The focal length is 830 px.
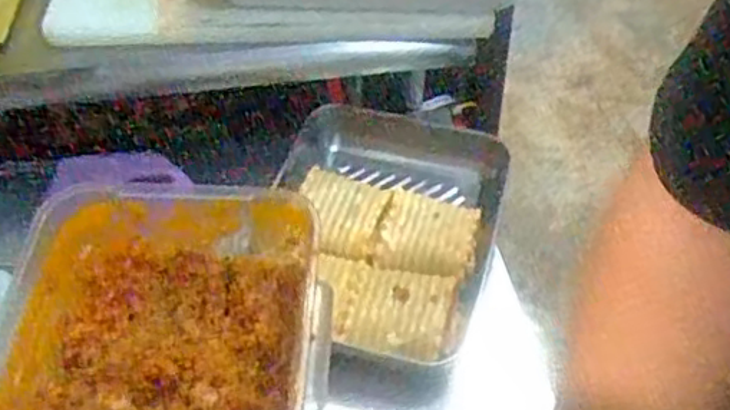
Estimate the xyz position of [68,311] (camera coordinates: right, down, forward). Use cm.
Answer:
(-19.3, 7.0, 53.5)

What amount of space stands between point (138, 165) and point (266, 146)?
0.114 m

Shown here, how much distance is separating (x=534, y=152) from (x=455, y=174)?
93.4 cm

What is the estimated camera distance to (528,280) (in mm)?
1462

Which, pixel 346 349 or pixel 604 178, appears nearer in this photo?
pixel 346 349

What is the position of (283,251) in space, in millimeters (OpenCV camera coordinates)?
(-54, 31, 548)

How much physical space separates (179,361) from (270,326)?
0.201ft

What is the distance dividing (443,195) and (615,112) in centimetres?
102.7

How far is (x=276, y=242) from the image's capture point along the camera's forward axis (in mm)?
546

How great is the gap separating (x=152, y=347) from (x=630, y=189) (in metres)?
1.176

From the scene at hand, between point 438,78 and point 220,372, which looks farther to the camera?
point 438,78

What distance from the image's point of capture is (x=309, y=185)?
688mm

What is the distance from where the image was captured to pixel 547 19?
1.811 metres

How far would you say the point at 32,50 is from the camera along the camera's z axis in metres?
0.673

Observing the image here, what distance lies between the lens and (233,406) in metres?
0.517

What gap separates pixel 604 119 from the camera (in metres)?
1.651

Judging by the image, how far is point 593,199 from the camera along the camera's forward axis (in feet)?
5.065

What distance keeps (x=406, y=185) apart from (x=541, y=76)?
3.550ft

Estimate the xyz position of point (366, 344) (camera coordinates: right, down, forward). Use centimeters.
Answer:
(0.1, 10.3, 61.1)

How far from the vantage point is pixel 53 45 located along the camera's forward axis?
2.231 ft

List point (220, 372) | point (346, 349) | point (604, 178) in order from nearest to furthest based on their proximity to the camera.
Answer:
point (220, 372) < point (346, 349) < point (604, 178)

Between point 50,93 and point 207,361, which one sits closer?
point 207,361

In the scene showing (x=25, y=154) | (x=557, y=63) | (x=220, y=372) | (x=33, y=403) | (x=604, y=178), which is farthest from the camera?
(x=557, y=63)
